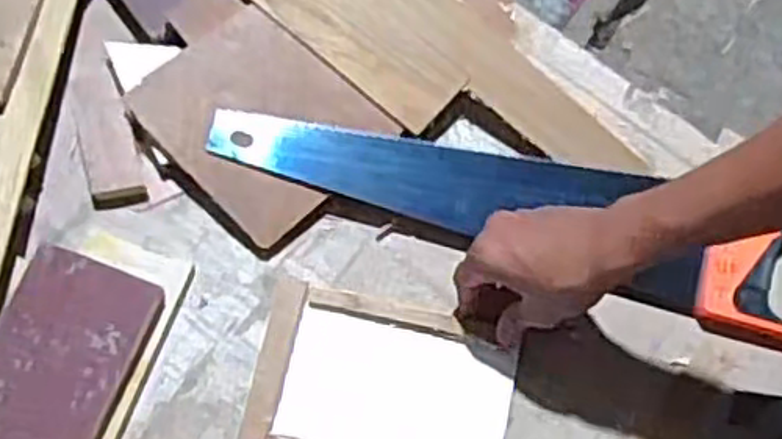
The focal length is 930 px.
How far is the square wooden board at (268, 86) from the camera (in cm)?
70.4
